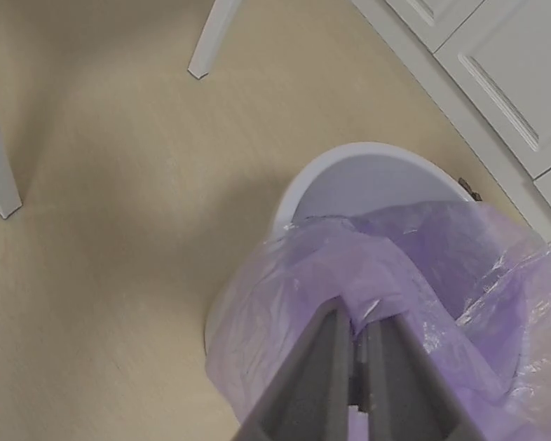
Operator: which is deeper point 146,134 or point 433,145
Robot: Point 433,145 lies farther out.
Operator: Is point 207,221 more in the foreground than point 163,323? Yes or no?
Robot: no
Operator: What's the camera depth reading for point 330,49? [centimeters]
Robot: About 74.1 cm.
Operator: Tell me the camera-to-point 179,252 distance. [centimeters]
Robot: Approximately 43.3 cm.
